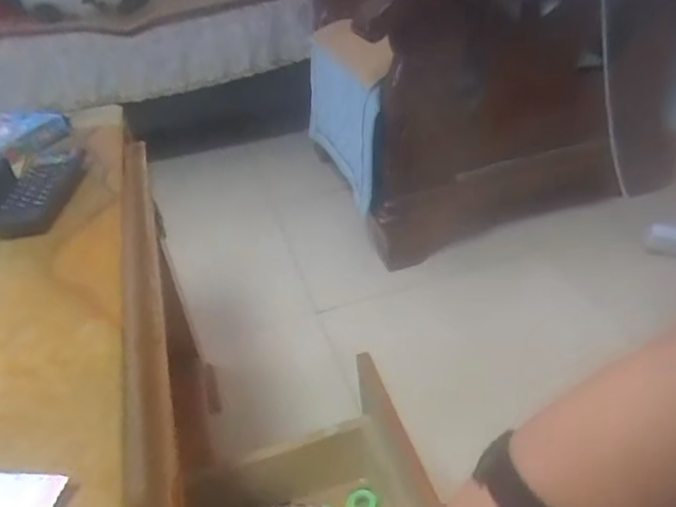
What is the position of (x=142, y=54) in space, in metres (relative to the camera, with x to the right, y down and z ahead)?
(-0.468, -0.478, 1.379)

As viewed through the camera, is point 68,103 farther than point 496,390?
Yes

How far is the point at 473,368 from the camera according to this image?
4.057 feet

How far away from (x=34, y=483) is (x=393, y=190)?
936 millimetres

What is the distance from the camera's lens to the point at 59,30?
1.369 metres

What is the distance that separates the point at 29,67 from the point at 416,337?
1.101 metres

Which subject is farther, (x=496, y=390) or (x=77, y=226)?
(x=496, y=390)

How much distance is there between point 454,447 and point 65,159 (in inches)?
41.24

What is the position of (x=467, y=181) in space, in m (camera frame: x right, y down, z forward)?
(0.279, -0.154, 1.189)

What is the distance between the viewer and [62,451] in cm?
28.5

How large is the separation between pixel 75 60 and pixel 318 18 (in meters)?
0.588

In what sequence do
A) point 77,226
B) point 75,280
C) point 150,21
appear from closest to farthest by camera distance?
point 75,280
point 77,226
point 150,21

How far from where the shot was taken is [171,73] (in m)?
1.400

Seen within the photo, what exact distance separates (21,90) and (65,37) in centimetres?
16.2

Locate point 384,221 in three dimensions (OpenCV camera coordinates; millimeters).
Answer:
(99, -68, 1170)

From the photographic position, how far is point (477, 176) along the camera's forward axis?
46.11 inches

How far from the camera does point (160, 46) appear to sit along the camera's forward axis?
1382 millimetres

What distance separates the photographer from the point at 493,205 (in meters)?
1.331

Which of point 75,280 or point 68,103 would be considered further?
point 68,103

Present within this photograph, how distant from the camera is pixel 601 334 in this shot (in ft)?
4.209

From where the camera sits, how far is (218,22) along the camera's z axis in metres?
1.361

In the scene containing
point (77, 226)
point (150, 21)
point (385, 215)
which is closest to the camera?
point (77, 226)

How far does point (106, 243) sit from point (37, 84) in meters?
1.131
